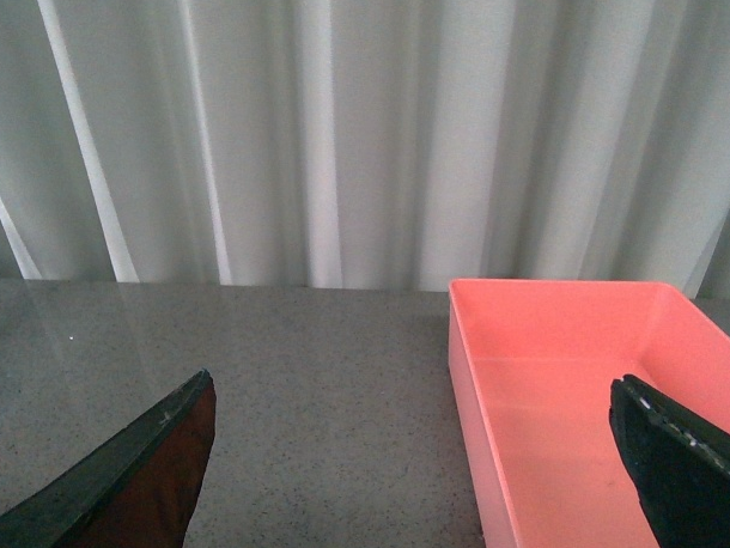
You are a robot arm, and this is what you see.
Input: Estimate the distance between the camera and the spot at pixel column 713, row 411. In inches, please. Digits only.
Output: 17.9
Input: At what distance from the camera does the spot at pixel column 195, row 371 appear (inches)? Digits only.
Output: 21.9
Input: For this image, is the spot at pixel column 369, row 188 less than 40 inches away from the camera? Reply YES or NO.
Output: YES
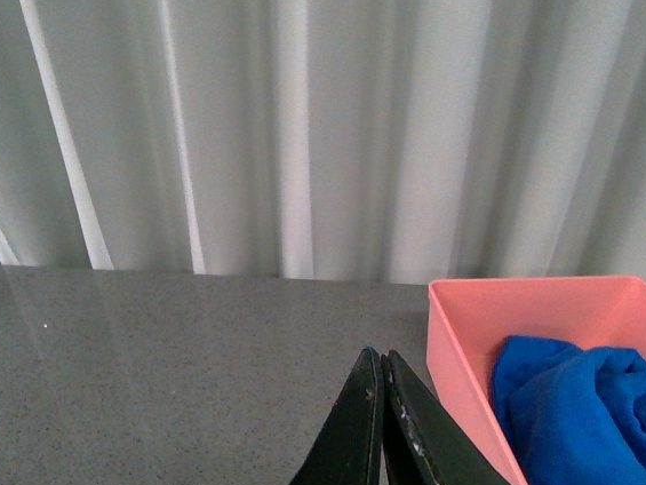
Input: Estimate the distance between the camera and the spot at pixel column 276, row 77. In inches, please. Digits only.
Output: 22.8
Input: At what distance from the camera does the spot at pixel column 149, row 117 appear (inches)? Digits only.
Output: 25.5
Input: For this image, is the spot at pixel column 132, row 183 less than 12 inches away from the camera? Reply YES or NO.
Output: NO
